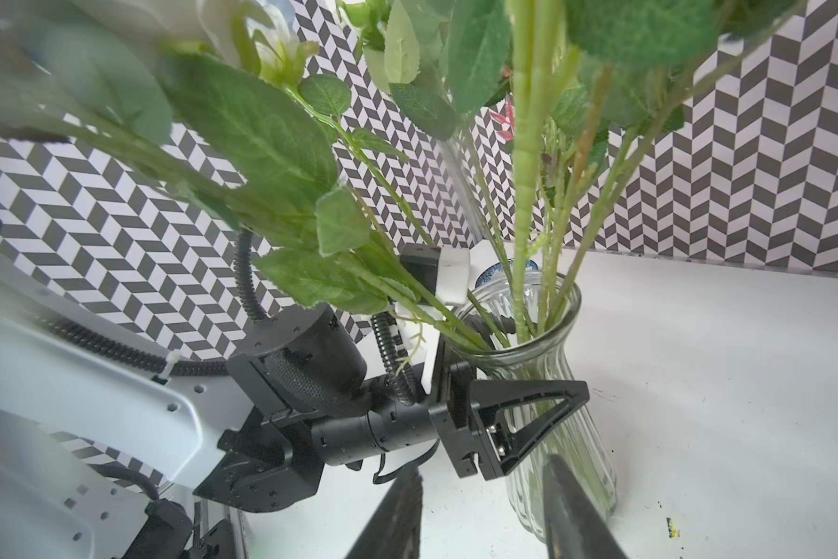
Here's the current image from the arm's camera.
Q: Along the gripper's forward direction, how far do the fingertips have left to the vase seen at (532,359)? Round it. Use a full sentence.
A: Counting only the direction the gripper points, the vase seen at (532,359) is ahead of the jaw tips by 10 cm.
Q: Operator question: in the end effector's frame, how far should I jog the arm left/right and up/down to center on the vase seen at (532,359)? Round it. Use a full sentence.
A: To center the vase seen at (532,359) on the tool axis, the gripper moves 5 cm to the right and 4 cm down.
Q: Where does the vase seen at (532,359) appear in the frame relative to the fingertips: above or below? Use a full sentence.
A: The vase seen at (532,359) appears above the fingertips in the frame.
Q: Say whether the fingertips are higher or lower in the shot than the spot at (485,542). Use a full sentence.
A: The fingertips are higher in the shot.
